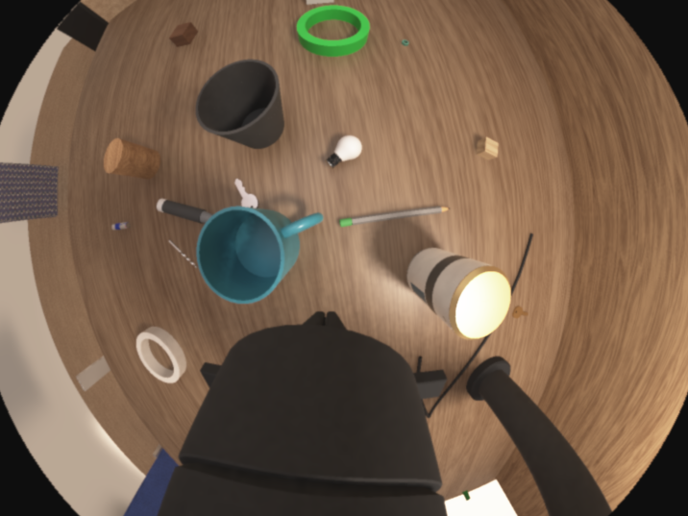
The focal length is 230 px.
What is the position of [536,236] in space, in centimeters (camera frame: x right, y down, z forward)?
(31.4, -3.5, 28.0)

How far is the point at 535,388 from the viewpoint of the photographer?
0.346 meters

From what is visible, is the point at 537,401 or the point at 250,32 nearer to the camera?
the point at 250,32

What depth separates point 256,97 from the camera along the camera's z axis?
20.6 cm

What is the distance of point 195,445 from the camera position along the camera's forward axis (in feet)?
0.090

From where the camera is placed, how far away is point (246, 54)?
0.215 metres

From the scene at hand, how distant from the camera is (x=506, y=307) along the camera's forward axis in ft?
0.529

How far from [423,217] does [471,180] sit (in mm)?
91

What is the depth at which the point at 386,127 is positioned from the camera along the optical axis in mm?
247

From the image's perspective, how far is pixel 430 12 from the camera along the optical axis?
20.8 cm

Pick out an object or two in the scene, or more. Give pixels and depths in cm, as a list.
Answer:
- mug (249, 251): 26.0 cm
- marker (184, 210): 23.4 cm
- can (460, 291): 15.7 cm
- bulb (345, 151): 22.7 cm
- pencil (391, 215): 25.7 cm
- key (246, 197): 25.0 cm

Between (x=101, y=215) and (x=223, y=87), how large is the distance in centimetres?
33.1

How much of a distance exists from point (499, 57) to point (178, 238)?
0.598m

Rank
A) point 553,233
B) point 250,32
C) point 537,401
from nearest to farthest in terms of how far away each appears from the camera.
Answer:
point 250,32, point 553,233, point 537,401

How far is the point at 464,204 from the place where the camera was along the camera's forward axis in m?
0.267

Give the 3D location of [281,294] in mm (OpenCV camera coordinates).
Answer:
(-78, 45, 275)

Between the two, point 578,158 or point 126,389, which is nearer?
point 578,158

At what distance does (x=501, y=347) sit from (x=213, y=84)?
53.6 cm
